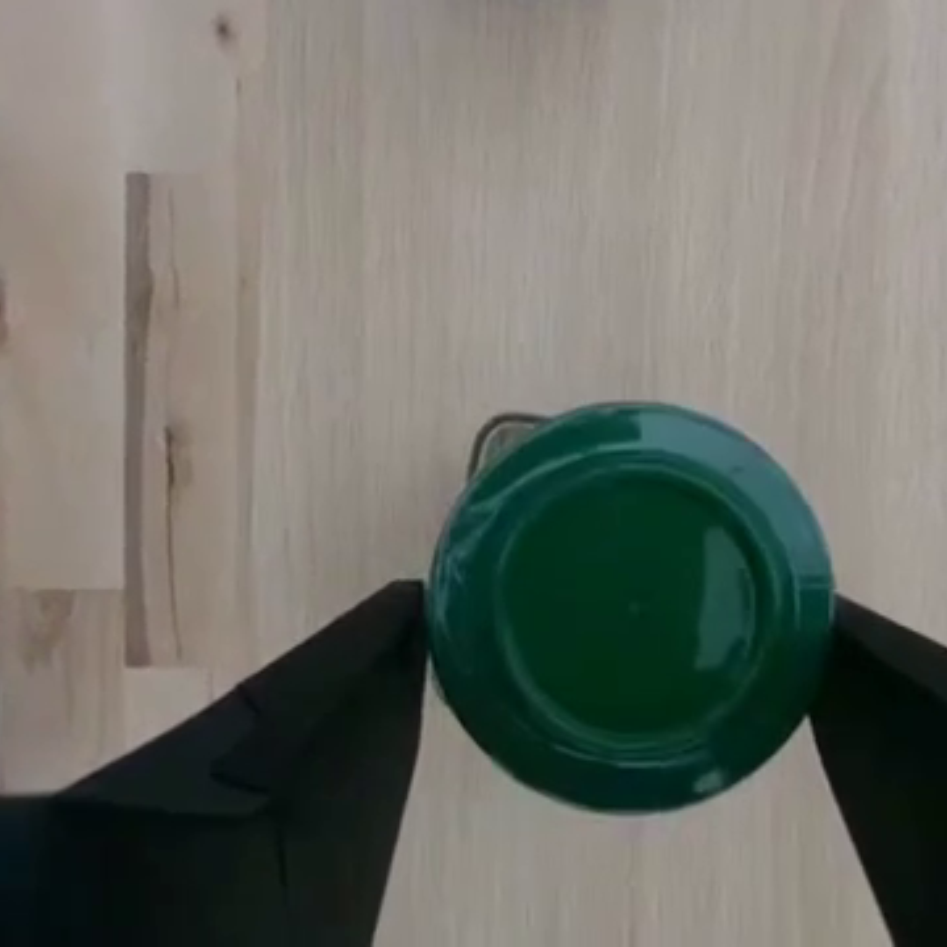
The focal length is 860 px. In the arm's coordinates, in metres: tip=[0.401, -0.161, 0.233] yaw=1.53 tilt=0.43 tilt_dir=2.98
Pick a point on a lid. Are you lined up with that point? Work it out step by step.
Lid: at (632, 603)
Going straight down, the gripper lands at: (619, 627)
Offset right in the picture ≈ -0.001 m
Offset up in the picture ≈ 0.005 m
Picture right, in the arm's axes = (cos(yaw), sin(yaw)) = (cos(1.53), sin(1.53)) = (0.041, 0.999)
Picture up, in the arm's axes = (-sin(yaw), cos(yaw)) = (-0.999, 0.041)
Move = offset right * picture right + offset up * picture up = -0.001 * (0.041, 0.999) + 0.005 * (-0.999, 0.041) = (-0.005, -0.001) m
New position = tip + move = (0.401, -0.161) + (-0.005, -0.001) = (0.396, -0.162) m
Distance to move = sqrt((-0.005)^2 + (-0.001)^2) = 0.005 m
Lined up (within 0.02 m)? 0.005 < 0.02, so yes
